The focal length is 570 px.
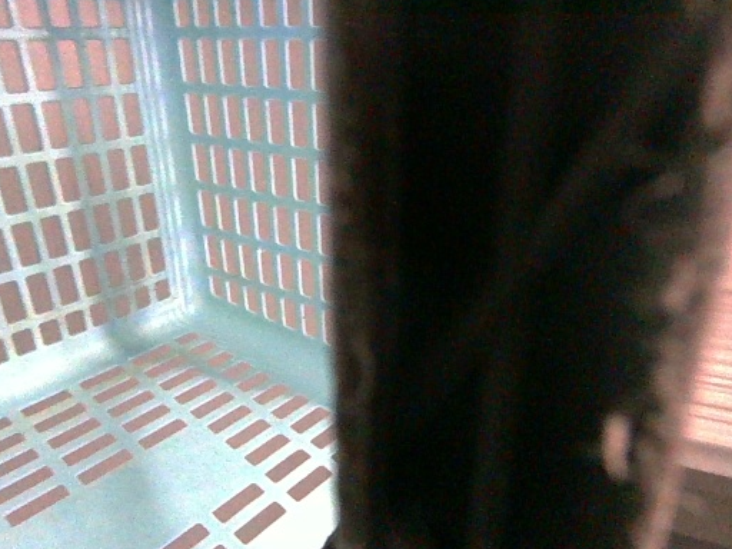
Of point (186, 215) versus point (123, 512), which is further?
point (186, 215)

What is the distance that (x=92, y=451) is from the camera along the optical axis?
0.260 meters

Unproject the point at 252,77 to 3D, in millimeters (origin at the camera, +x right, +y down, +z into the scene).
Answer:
(-54, -93, 272)

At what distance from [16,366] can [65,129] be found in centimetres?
12.1

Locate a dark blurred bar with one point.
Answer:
(533, 282)

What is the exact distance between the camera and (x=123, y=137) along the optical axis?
0.294 meters

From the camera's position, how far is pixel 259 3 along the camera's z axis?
0.834ft

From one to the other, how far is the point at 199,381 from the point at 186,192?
0.103 meters

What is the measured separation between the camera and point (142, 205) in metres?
0.311

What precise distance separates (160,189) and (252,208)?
2.19 inches

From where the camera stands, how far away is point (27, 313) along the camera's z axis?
0.936 feet

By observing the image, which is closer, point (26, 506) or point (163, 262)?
point (26, 506)

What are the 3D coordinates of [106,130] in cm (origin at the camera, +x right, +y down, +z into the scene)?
(-12.9, -7.2, 28.7)

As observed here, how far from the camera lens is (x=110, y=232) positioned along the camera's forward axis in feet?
0.996

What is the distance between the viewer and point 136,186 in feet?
1.004

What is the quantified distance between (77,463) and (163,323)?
0.099 m

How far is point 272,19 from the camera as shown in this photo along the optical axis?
25.4cm
